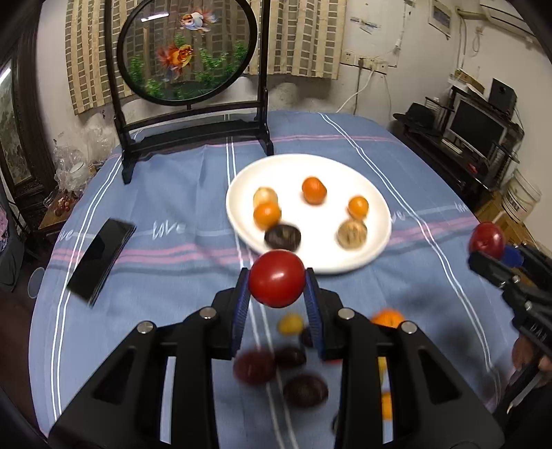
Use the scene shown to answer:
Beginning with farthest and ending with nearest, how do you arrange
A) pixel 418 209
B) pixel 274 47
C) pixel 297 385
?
pixel 274 47 → pixel 418 209 → pixel 297 385

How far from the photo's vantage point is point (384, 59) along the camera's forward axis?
890mm

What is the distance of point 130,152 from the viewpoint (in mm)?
402

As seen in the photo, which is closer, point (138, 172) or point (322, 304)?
point (322, 304)

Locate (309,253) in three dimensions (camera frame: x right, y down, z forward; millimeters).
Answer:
(45, 46, 278)

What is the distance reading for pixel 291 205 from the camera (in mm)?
341

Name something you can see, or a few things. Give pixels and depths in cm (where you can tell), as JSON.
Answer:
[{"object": "monitor", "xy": [475, 127]}, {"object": "black phone", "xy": [99, 257], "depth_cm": 24.0}, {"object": "bright red tomato", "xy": [277, 278], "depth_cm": 10.4}, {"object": "dark stand", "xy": [262, 110], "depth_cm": 45.1}, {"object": "white oval plate", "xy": [351, 257]}]

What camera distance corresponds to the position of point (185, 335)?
0.063 meters

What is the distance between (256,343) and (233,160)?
365mm

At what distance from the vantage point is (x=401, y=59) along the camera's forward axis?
878 millimetres

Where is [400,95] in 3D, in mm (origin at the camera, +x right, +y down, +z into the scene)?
(832, -823, 1062)

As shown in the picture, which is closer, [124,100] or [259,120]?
[259,120]

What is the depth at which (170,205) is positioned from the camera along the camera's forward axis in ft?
1.079

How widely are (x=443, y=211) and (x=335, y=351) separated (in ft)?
1.436

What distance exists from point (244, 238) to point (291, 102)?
3.424ft

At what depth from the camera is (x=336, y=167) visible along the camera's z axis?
0.389 metres

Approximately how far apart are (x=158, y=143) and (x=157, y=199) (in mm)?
178

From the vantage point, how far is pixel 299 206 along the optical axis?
34.1 cm
